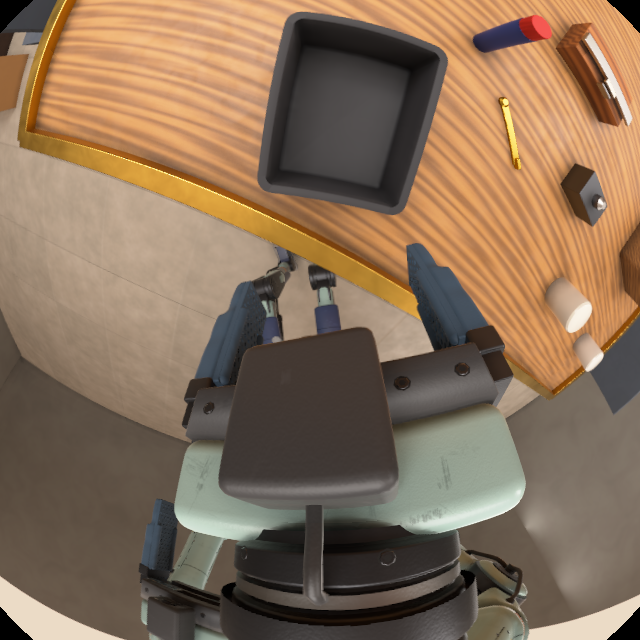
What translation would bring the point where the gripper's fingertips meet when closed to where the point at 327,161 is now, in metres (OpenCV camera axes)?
(0.002, -0.172, 0.122)

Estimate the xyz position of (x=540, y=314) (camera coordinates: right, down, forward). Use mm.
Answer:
(514, -13, 450)

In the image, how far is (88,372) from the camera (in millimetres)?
1946

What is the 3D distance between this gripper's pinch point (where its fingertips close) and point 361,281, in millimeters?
228

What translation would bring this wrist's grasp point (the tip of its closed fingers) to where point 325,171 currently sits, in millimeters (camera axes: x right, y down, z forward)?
(0, -162, 131)

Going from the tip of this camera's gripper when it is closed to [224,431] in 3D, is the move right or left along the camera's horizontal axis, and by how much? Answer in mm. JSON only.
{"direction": "left", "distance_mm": 35}

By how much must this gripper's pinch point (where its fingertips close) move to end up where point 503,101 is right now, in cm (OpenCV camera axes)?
(23.7, -26.7, 3.6)

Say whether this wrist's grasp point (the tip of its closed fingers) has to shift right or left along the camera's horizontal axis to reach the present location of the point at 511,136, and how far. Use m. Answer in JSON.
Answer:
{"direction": "right", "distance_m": 0.262}

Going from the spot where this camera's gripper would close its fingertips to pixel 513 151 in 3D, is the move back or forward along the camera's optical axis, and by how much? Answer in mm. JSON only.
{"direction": "forward", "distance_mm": 84}

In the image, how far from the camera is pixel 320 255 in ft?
1.137

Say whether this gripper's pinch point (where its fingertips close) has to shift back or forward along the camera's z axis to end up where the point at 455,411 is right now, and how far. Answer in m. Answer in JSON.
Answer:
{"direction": "back", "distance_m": 0.099}

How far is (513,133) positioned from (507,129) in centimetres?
1.2

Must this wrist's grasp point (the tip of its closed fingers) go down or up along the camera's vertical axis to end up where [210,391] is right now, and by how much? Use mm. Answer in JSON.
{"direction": "down", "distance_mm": 49}

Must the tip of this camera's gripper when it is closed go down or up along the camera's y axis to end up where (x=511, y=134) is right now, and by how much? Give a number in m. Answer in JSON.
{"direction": "up", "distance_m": 0.235}

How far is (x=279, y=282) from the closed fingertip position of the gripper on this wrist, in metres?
0.758

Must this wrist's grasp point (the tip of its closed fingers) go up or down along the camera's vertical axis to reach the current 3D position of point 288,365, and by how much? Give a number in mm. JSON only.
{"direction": "down", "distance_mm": 34}

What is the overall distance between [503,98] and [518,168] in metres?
0.107

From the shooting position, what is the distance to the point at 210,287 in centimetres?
131.1

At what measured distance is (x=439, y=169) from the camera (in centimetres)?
28.1
